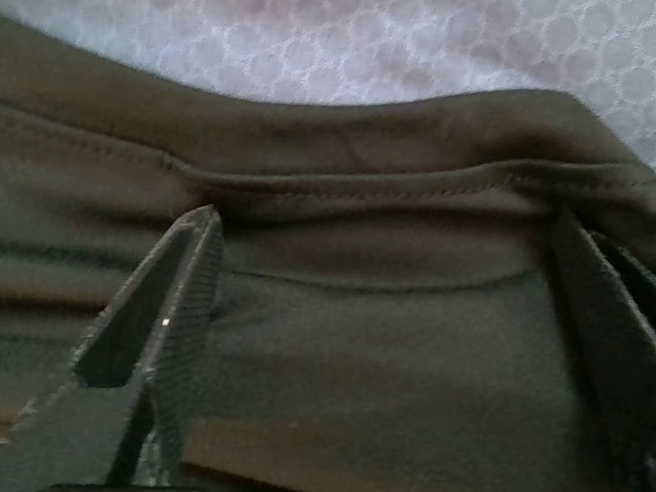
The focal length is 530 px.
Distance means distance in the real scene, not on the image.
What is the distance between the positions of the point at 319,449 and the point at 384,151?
0.205ft

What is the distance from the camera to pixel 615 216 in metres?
0.102

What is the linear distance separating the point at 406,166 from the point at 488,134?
0.058 ft

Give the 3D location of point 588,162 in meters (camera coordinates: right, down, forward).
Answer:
(0.051, -0.016, 0.100)

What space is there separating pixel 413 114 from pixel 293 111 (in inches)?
0.99

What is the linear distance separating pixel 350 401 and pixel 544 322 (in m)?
0.042

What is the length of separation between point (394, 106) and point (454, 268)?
36 mm

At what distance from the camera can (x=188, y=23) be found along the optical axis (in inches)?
4.62

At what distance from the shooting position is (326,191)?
0.367ft

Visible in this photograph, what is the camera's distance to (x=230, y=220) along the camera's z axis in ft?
0.386

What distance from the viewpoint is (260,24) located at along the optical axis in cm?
11.8

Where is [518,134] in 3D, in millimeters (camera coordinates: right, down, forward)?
(37, -22, 101)

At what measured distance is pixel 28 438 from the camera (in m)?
0.065

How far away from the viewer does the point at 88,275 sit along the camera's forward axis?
0.396 ft

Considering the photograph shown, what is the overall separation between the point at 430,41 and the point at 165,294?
3.02 inches

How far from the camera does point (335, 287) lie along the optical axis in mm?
116

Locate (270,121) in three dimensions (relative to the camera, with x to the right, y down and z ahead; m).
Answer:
(-0.012, -0.026, 0.111)

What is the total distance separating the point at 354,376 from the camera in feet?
0.353
